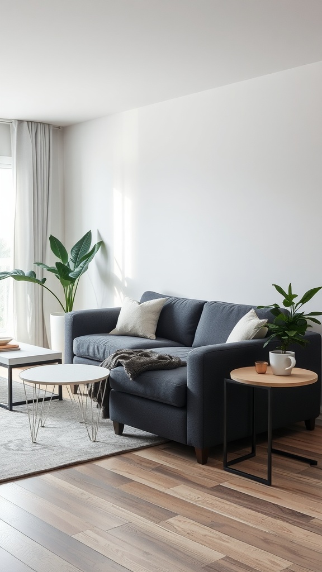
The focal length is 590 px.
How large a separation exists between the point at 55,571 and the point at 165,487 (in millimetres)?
948

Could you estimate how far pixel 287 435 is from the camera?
402 centimetres

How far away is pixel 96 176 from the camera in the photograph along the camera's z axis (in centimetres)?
638

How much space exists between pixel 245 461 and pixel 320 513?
765mm

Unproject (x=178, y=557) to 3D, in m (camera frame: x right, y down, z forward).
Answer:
(0.07, 1.09, 2.37)

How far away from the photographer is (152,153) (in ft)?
18.5

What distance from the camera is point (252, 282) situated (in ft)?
15.6

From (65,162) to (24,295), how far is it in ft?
5.31

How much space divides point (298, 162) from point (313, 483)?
2.33 m

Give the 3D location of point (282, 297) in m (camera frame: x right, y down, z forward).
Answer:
(0.93, 0.09, 4.55)

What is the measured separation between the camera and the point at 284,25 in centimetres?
350

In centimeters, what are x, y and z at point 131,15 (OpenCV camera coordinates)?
(-17, -155, 338)

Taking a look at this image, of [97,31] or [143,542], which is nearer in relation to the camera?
[143,542]

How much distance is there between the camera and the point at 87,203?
655cm

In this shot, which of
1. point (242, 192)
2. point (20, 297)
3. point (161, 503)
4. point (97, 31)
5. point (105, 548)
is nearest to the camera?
point (105, 548)

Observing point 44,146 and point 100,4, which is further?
point 44,146

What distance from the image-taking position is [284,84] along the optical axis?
4.46m

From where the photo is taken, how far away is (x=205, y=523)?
268cm

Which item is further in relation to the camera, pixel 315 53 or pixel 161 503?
pixel 315 53

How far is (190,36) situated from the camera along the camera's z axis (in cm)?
370

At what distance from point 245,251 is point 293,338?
148 centimetres

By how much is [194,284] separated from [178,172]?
104cm

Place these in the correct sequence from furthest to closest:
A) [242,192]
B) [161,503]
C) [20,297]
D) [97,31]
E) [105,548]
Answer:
[20,297], [242,192], [97,31], [161,503], [105,548]
